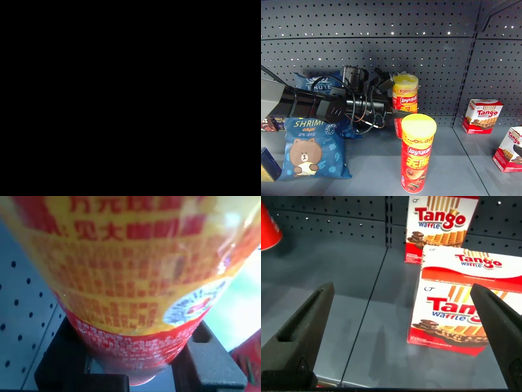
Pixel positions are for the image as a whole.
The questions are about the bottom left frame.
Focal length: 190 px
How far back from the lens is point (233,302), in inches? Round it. 11 inches
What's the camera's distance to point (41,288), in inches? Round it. 8 inches
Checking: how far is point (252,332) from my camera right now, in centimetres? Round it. 26 centimetres
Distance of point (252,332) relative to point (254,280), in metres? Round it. 0.09 metres
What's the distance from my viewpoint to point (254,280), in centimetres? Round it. 31 centimetres
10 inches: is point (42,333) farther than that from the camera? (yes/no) No
